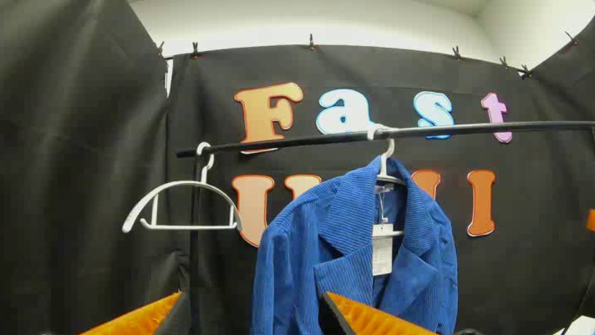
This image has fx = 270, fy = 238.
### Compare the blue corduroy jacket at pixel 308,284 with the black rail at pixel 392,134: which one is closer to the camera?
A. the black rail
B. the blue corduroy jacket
B

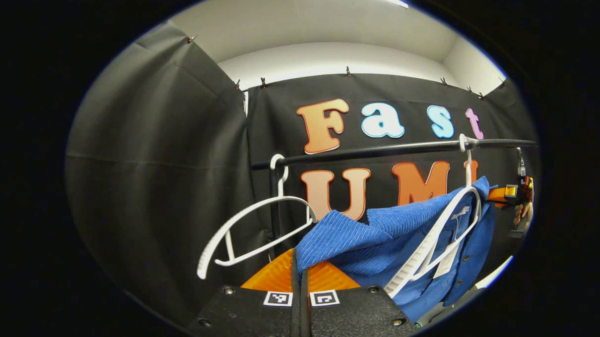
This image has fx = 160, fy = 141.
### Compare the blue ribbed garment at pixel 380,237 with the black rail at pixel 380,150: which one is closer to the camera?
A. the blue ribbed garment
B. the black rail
A

